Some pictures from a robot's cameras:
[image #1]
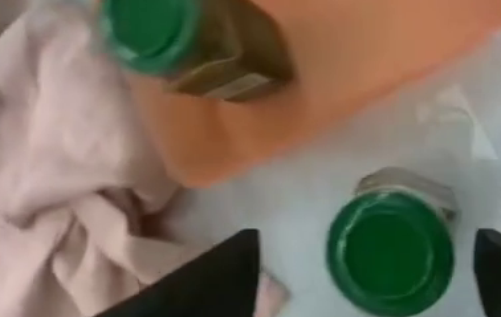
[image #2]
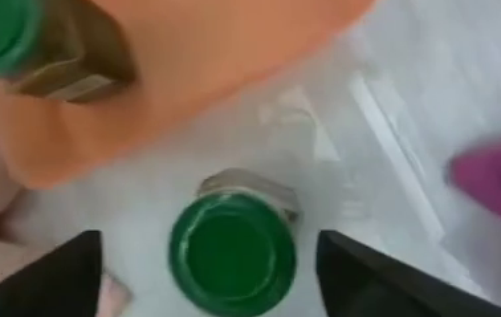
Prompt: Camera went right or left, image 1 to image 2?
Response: Right

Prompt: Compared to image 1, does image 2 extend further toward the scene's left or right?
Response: Right

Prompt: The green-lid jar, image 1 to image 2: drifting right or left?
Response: Left

